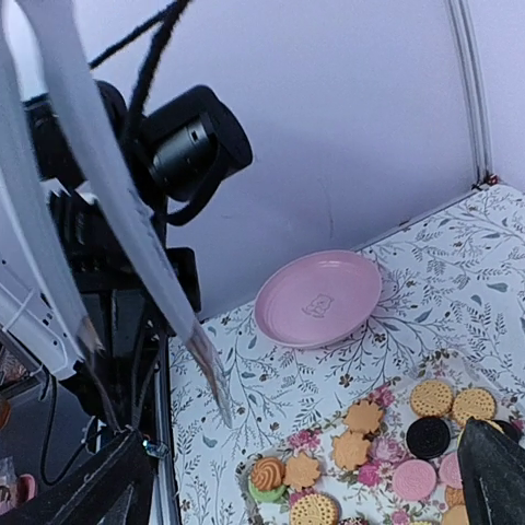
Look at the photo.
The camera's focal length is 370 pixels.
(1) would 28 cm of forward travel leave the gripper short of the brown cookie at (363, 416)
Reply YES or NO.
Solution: NO
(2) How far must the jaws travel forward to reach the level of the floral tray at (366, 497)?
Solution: ~12.4 cm
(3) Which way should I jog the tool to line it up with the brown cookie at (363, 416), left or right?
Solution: right
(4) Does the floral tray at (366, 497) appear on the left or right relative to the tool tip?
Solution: right
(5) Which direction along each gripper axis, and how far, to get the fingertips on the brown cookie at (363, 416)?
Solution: right: 6.8 cm, down: 22.7 cm, forward: 20.9 cm
